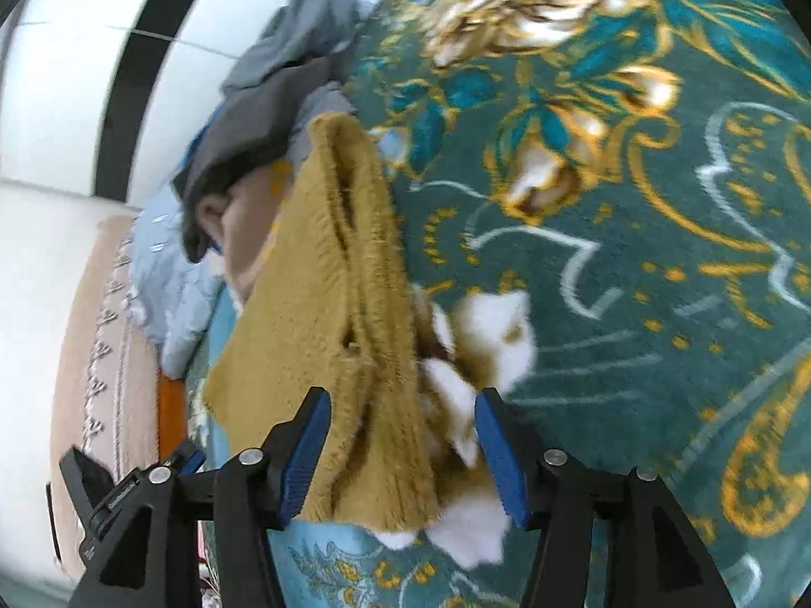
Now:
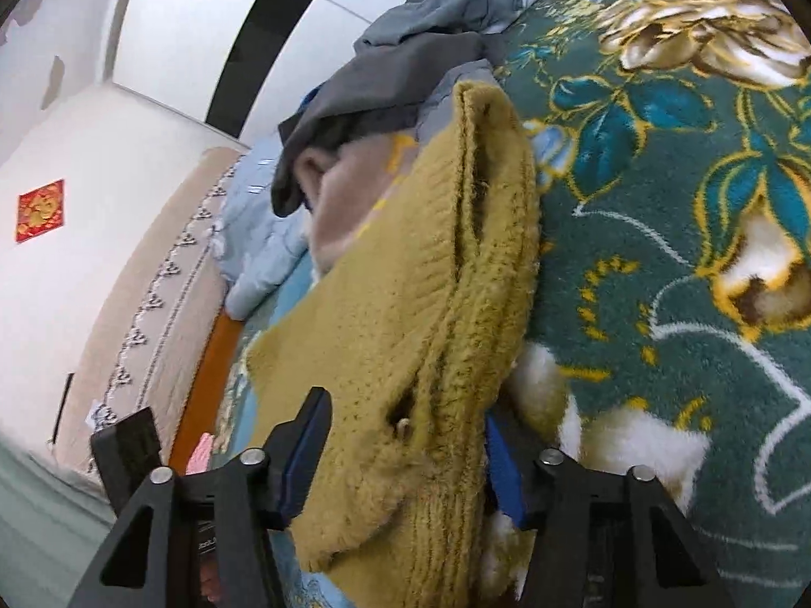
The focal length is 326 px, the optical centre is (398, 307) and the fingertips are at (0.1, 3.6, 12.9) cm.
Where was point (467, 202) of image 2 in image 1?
[338, 206]
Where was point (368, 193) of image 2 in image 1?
[264, 220]
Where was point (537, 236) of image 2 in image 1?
[392, 213]
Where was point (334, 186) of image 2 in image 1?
[234, 222]
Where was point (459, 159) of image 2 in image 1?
[324, 177]
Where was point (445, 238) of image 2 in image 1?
[329, 235]
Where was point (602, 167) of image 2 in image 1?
[427, 151]
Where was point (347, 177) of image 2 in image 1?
[243, 212]
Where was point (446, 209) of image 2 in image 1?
[325, 215]
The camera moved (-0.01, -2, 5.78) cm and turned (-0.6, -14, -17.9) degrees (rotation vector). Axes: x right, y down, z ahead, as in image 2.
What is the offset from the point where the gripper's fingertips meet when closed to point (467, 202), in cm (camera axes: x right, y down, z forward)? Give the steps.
Match in image 1: (338, 206)
Lens distortion: too large to triangulate
Depth by eye: about 11.8 cm
Right of the camera: about 2.6 cm
Down from the camera: about -4.0 cm
Offset = (right, down, depth) - fingertips = (2.6, -4.0, 11.8) - (0.1, 3.6, 12.9) = (2.5, -7.6, -1.1) cm
Between the fingers? no
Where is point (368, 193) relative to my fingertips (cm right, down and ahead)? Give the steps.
Match in image 1: (264, 220)
Lens distortion: too large to triangulate
Depth by eye: about 33.4 cm
Right of the camera: about -3.1 cm
Down from the camera: about -12.2 cm
Offset = (right, down, depth) - fingertips = (-3.1, -12.2, 33.4) - (0.1, 3.6, 12.9) = (-3.2, -15.8, 20.5) cm
Between the fingers? no
